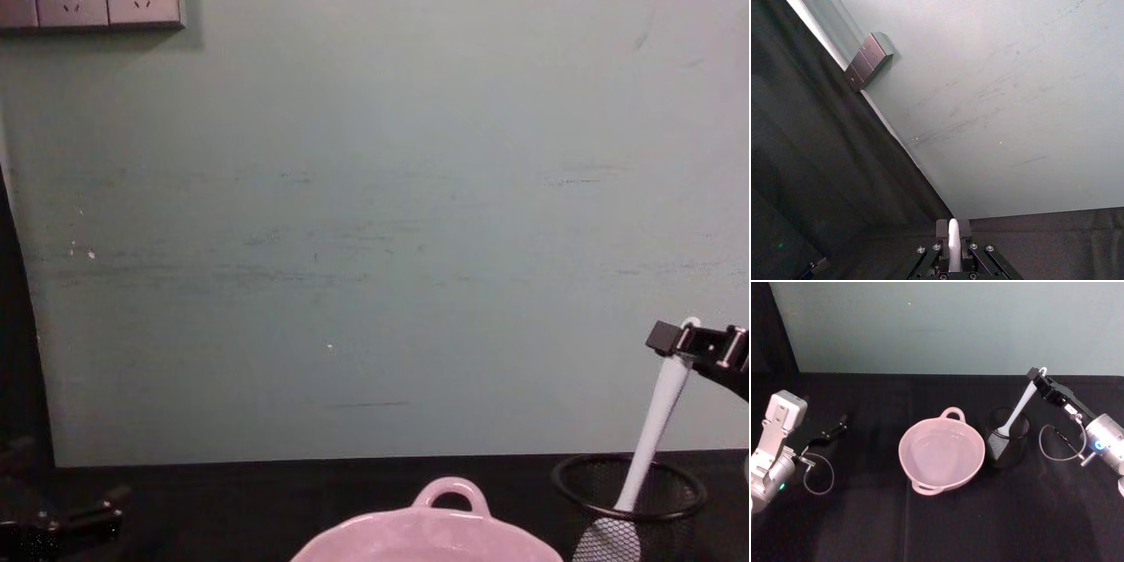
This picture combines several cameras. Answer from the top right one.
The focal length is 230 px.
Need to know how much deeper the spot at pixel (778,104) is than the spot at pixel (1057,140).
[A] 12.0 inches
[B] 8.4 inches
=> [B] 8.4 inches
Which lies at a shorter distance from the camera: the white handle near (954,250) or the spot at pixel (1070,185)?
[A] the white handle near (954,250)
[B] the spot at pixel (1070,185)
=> [A] the white handle near (954,250)
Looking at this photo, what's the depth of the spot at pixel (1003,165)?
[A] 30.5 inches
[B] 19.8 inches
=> [A] 30.5 inches
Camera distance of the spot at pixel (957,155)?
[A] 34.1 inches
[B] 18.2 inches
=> [A] 34.1 inches
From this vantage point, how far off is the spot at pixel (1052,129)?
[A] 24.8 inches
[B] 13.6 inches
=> [A] 24.8 inches
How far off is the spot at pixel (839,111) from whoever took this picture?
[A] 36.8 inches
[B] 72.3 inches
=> [A] 36.8 inches
